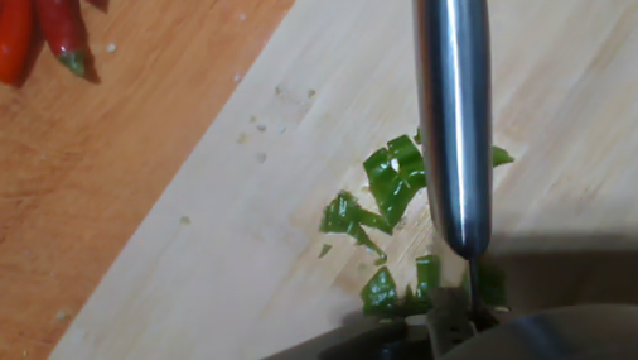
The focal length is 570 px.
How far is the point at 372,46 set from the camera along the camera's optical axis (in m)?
0.265

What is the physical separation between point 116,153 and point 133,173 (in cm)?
1.4

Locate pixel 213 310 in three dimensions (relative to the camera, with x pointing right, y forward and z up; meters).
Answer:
(-0.049, 0.271, -0.060)

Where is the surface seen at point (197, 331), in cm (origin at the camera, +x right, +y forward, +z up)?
(-5.6, 27.2, -7.0)

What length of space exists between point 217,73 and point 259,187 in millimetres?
67

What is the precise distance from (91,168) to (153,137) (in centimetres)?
3.5

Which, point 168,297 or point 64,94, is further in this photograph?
point 64,94

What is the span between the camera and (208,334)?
27.1cm

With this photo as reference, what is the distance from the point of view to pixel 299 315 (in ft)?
0.864

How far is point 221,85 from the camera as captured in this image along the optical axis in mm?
294

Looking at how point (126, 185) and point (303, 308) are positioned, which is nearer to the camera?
point (303, 308)

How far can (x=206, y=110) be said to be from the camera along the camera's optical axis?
0.965ft

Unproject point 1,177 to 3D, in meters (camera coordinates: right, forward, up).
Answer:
(-0.162, 0.305, 0.001)

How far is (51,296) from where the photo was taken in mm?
299

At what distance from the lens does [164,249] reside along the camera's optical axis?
0.276 m

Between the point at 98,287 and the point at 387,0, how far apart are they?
0.192m

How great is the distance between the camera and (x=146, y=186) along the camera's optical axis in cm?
29.6

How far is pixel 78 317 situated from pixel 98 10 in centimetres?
15.4

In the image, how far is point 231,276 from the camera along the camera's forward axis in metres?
0.270

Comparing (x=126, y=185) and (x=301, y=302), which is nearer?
(x=301, y=302)

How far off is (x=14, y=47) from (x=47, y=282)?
0.118 m
